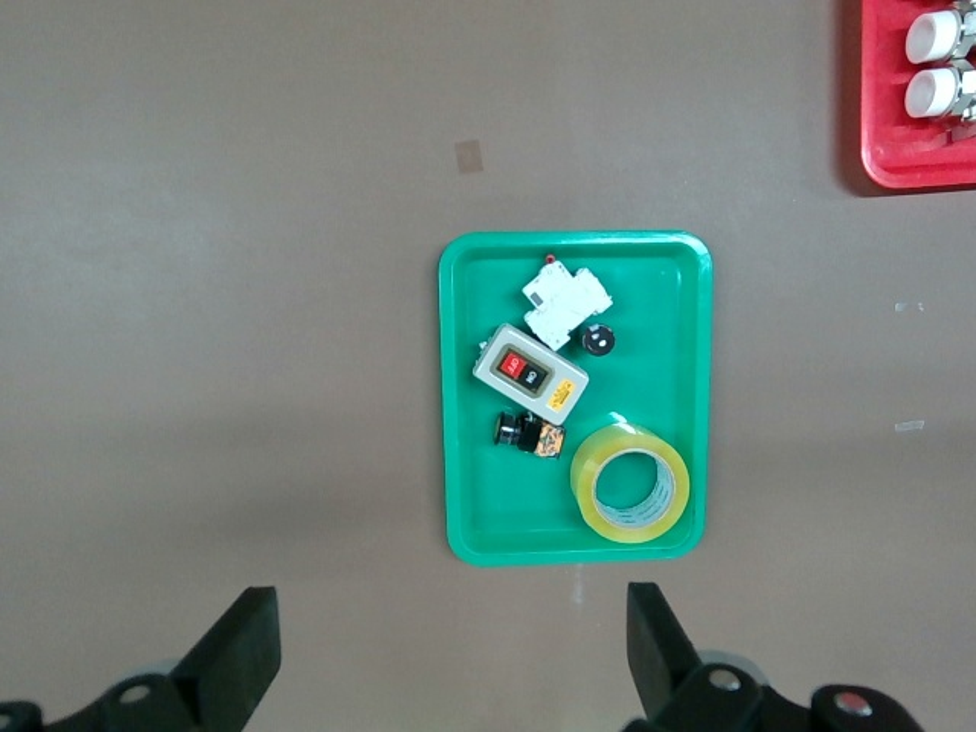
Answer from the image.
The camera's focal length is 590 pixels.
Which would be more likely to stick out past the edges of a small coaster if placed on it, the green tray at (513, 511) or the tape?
the green tray
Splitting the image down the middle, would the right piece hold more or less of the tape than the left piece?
more
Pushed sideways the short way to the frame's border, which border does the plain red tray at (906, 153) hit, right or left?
right
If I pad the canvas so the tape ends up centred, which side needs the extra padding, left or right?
right
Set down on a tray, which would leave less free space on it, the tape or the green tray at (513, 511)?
the green tray
